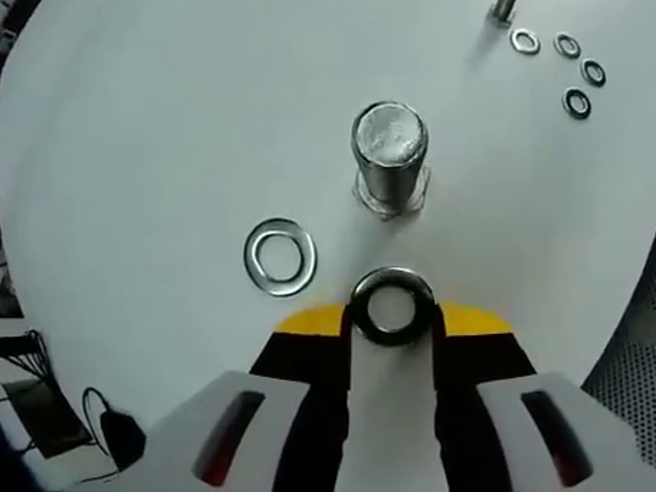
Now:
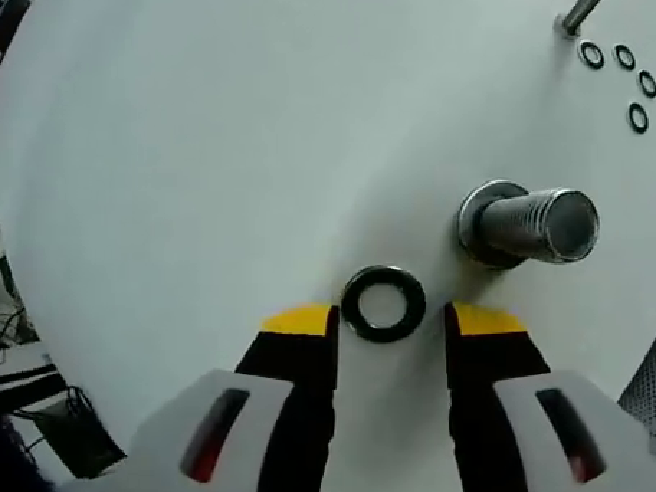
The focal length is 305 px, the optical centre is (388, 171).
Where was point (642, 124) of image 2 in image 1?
[583, 110]
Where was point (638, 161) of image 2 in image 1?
[579, 147]
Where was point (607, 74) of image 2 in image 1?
[543, 61]
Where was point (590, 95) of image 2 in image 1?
[522, 82]
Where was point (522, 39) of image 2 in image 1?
[449, 28]
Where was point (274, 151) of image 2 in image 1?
[214, 121]
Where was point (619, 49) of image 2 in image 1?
[561, 38]
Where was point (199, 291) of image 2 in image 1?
[141, 239]
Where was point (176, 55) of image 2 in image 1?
[157, 44]
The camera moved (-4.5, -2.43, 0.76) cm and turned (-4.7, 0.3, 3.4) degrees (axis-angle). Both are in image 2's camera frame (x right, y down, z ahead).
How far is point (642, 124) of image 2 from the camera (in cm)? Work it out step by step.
Same point in image 1: (583, 110)
Lens distortion: too large to triangulate
Depth ≈ 13.6 cm
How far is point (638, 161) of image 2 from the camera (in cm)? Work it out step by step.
Same point in image 1: (579, 147)
Lens distortion: too large to triangulate
Depth ≈ 13.3 cm
